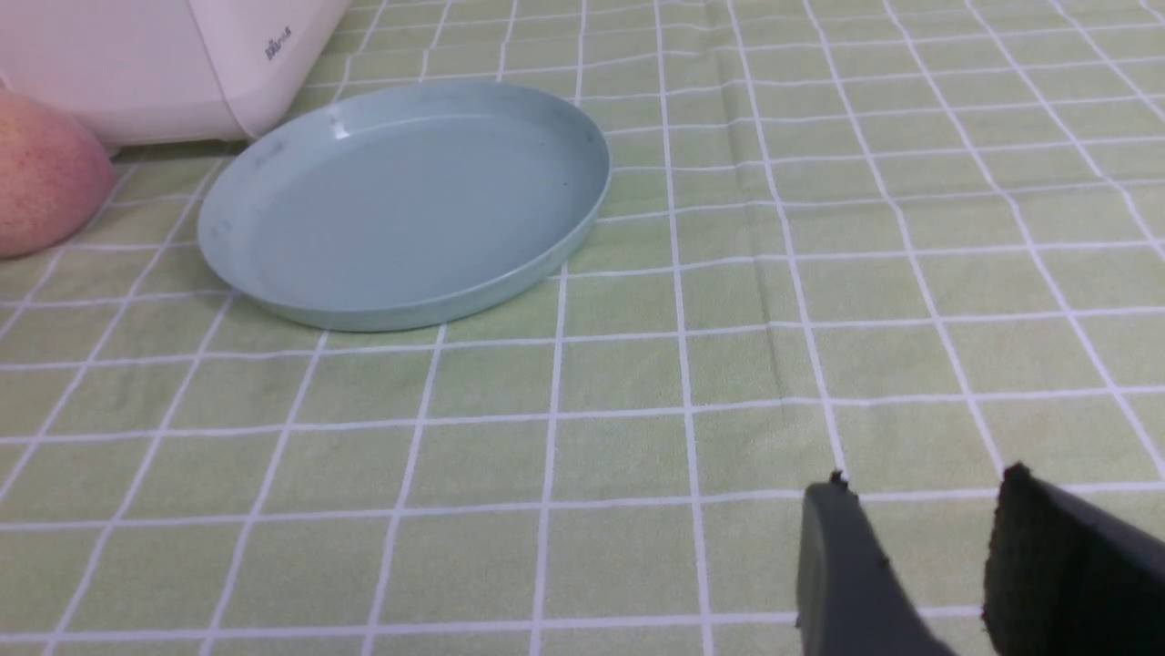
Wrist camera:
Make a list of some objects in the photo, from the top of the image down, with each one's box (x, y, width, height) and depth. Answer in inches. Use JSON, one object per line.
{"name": "white plastic container", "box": [0, 0, 350, 149], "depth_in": 15.6}
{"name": "light blue plate", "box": [198, 82, 413, 250], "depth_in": 15.5}
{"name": "pink peach", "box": [0, 89, 116, 169], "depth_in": 14.7}

